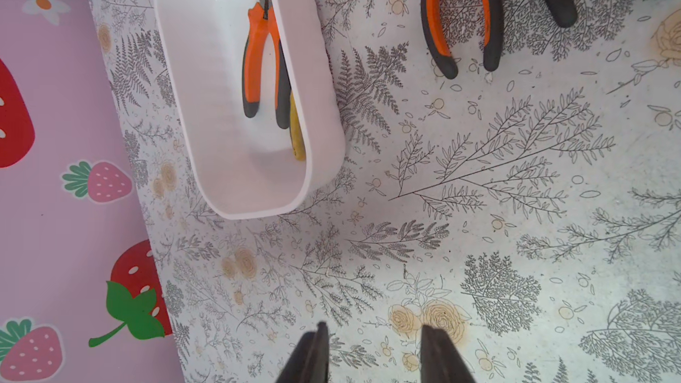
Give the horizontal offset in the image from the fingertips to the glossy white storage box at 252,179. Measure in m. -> left by 0.132 m
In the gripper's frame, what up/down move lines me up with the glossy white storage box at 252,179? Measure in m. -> down by 0.094 m
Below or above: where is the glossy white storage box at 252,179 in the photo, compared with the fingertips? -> above
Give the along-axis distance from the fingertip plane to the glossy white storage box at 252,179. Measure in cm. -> 25.7 cm
